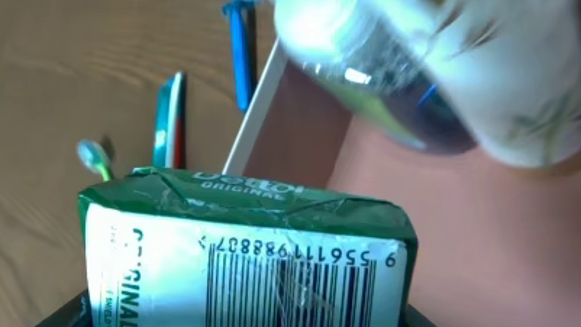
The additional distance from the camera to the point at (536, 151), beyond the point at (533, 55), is 5.1 cm.
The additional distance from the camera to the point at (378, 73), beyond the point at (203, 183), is 11.1 cm.
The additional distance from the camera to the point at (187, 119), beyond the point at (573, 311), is 18.8 cm.
